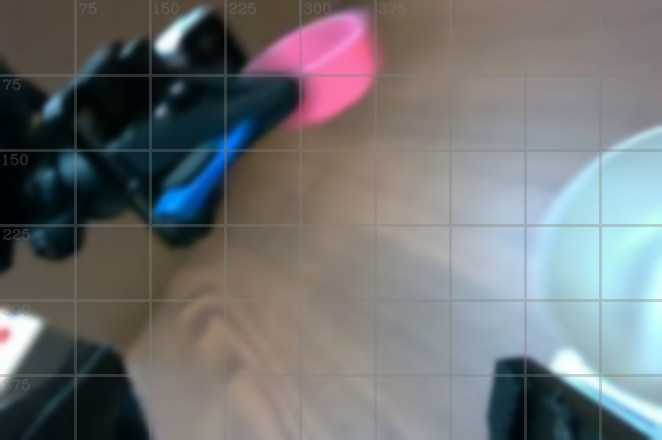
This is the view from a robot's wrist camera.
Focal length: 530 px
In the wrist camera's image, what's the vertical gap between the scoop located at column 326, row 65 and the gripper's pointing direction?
Up: 2.5 centimetres

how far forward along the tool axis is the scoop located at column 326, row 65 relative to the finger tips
About 15.6 centimetres

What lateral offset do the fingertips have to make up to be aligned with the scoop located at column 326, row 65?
Right: 0.5 centimetres

